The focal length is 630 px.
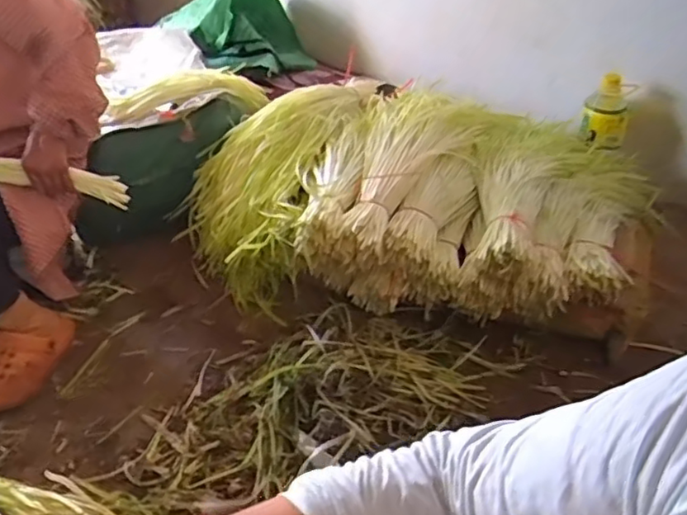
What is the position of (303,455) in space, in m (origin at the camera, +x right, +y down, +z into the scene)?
(-0.062, 0.307, 0.972)

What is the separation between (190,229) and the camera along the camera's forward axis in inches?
51.70

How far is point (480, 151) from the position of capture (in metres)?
1.288

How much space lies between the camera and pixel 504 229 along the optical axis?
1.060 m

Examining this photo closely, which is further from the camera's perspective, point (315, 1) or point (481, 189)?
point (315, 1)

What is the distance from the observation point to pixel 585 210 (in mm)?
1197

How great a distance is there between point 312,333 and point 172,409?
26.9 centimetres

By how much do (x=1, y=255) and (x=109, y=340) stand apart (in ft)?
0.870

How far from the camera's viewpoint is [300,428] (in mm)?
1005

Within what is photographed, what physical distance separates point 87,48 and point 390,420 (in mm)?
822

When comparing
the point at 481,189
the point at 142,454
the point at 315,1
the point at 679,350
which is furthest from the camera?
the point at 315,1

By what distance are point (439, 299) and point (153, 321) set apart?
0.567 meters

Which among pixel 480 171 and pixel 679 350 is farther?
pixel 480 171

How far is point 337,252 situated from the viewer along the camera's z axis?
3.541ft

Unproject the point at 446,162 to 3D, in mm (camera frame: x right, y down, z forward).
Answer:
(199, -185, 1216)

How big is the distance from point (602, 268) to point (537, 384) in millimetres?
223

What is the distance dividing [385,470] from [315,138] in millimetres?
968

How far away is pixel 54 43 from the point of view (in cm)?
105.0

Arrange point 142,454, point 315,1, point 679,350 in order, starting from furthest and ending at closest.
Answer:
point 315,1
point 679,350
point 142,454

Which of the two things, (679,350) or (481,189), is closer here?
(679,350)

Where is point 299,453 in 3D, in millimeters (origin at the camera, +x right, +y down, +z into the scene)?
(-69, 304, 972)

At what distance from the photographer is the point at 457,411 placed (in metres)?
1.018

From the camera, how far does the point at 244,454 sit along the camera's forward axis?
98.2 cm
